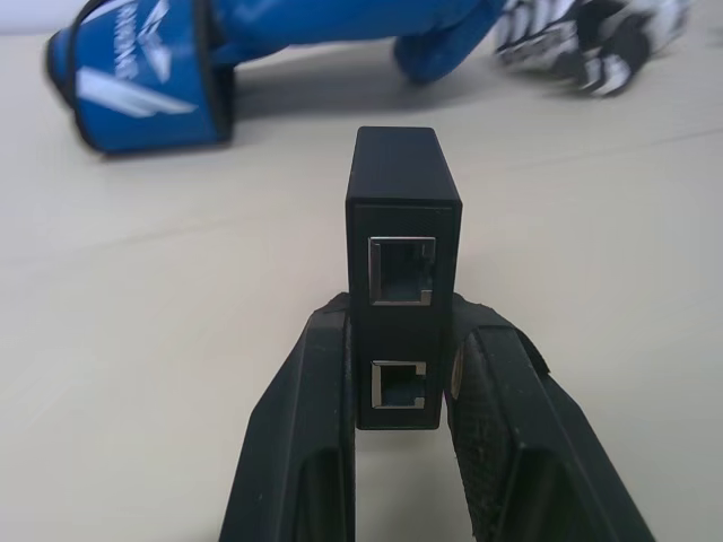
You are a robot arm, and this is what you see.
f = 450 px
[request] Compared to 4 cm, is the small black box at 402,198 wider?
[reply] no
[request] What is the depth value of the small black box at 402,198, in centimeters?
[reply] 7.4
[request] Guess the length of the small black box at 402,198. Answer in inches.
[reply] 2.6
